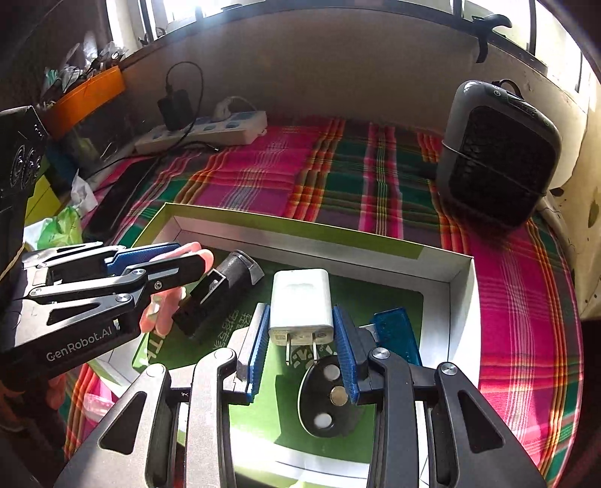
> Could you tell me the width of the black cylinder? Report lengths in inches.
1.1 in
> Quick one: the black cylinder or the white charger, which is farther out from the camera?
The black cylinder
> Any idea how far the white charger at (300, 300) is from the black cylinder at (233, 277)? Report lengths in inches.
1.9 in
